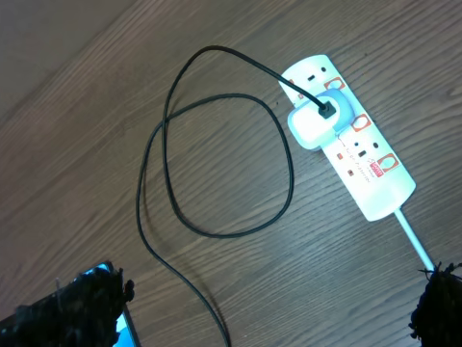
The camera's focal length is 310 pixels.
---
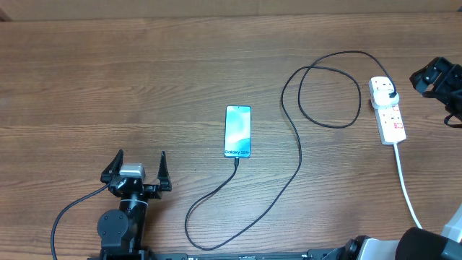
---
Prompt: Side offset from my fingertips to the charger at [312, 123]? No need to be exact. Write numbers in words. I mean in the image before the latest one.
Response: right: thirty-eight millimetres

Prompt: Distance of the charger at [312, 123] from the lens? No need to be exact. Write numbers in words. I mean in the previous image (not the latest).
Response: three hundred thirty-seven millimetres

